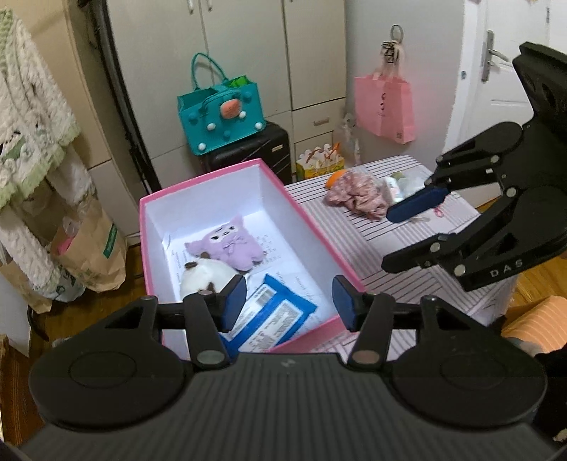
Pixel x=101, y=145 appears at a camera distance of 36 inches.
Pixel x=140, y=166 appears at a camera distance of 46 inches.
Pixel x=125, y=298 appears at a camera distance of 43 inches.
